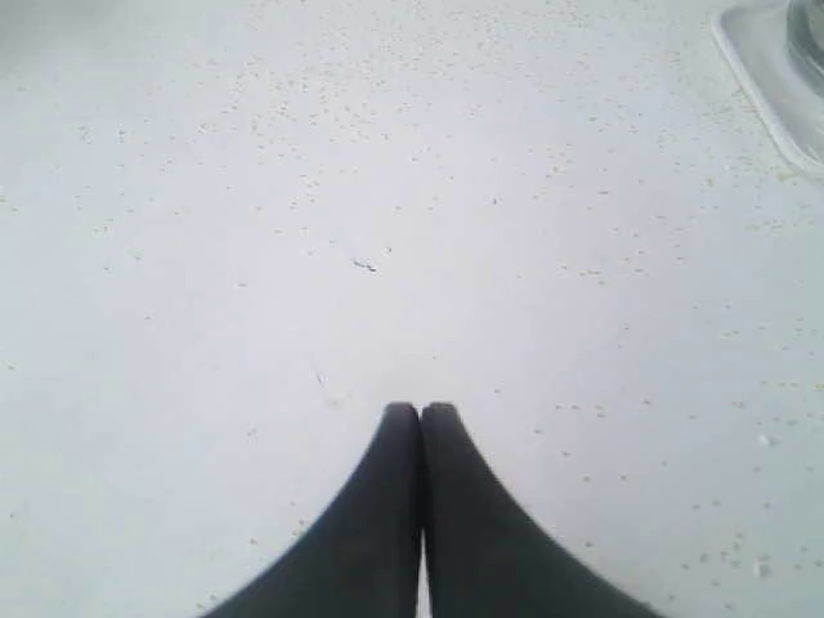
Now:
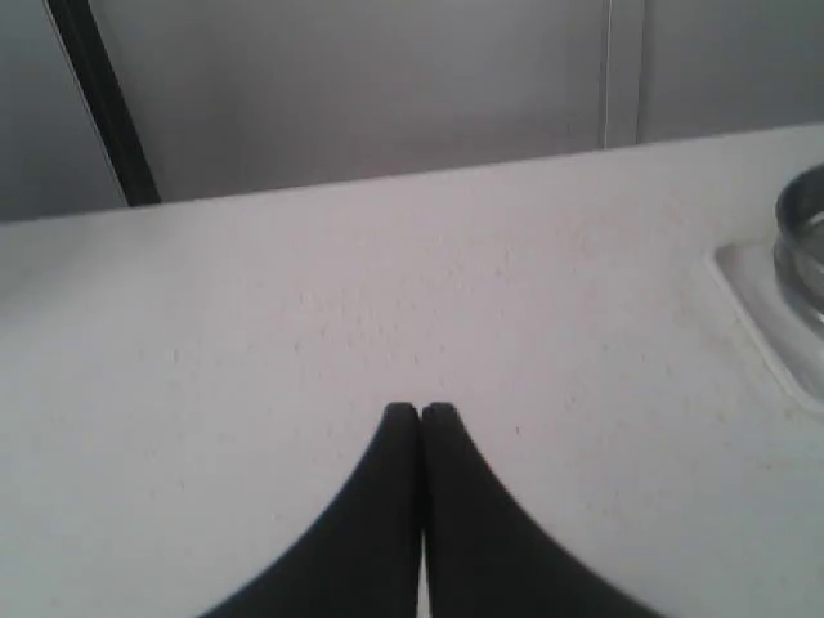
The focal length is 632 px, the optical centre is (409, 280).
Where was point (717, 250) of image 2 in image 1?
[724, 13]
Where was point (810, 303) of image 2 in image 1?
[821, 64]
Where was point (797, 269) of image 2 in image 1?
[812, 27]
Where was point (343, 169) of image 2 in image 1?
out of view
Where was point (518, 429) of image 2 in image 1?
[500, 207]
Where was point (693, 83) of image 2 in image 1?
out of view
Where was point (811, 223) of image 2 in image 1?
out of view
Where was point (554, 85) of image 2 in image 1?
out of view
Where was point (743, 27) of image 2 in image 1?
out of view
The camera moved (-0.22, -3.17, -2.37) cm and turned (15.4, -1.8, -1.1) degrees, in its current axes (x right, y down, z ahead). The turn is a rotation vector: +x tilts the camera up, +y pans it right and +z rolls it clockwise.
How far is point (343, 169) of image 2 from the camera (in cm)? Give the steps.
In image 1: out of view, so can't triangulate
Depth ≈ 112.6 cm
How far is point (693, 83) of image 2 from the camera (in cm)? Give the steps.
In image 1: out of view, so can't triangulate
Depth ≈ 109.3 cm
